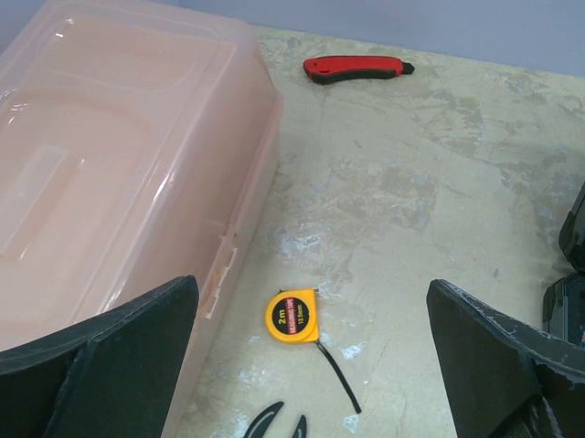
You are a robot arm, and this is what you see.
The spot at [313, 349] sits 43 cm from the camera.
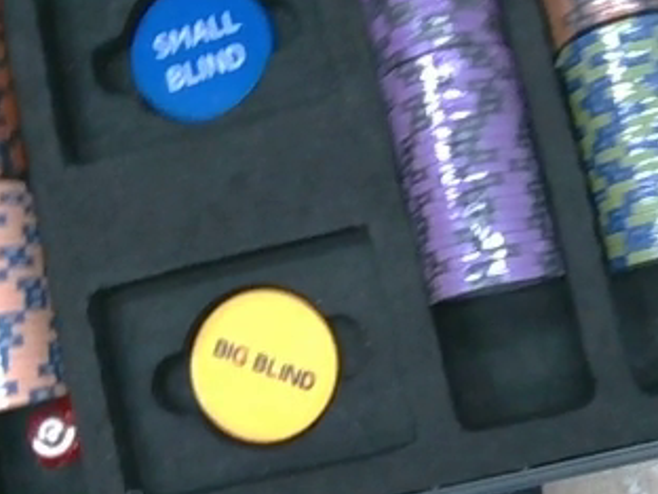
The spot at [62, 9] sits 32 cm from the camera.
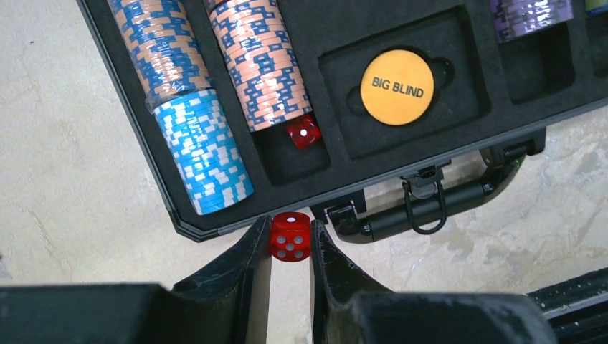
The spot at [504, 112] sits 19 cm from the camera.
